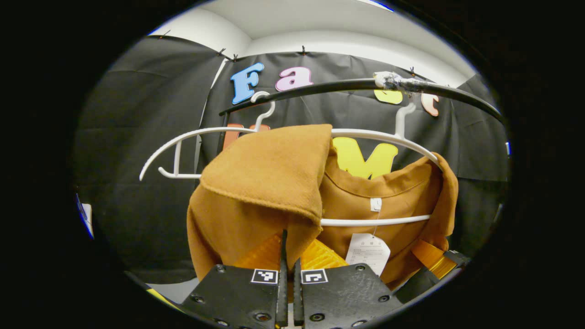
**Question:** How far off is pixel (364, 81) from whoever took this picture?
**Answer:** 11.8 cm

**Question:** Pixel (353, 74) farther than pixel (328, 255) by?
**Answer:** 49.7 cm

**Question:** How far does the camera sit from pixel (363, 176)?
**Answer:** 57.6 cm

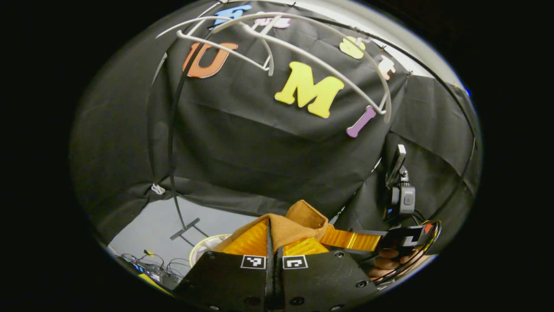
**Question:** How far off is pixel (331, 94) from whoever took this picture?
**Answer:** 60.8 cm

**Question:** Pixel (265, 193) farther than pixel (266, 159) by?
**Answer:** 16.2 cm

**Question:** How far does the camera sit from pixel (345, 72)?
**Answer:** 55.1 cm

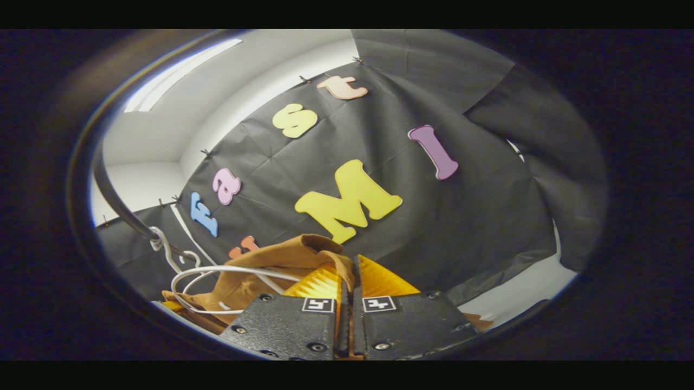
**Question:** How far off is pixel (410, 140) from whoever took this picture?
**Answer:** 78.3 cm

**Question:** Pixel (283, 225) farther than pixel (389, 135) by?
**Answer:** 24.2 cm

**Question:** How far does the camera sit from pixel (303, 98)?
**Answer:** 85.1 cm

